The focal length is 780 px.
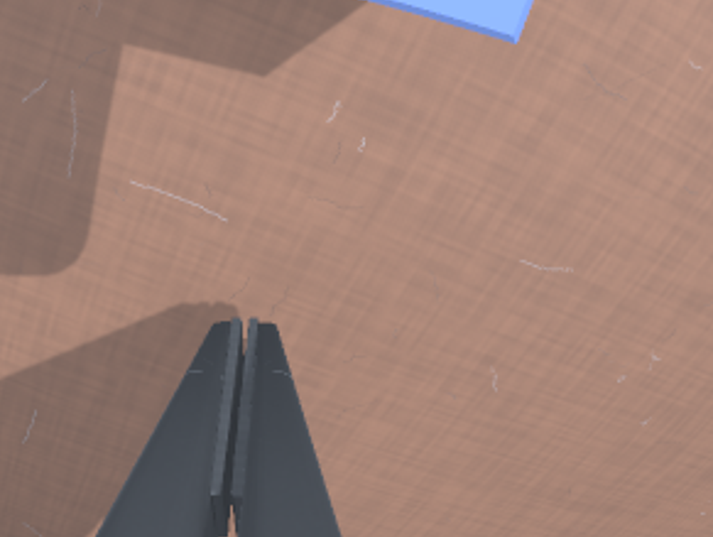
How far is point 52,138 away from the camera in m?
0.102

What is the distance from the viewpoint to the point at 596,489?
5.93 inches

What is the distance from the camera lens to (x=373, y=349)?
12.6cm

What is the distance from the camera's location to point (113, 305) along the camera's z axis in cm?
11.9

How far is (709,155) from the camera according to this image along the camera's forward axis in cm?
10.6

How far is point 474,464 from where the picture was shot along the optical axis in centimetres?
14.4

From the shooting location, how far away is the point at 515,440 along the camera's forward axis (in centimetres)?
14.0

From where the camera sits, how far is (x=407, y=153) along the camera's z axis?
105 mm
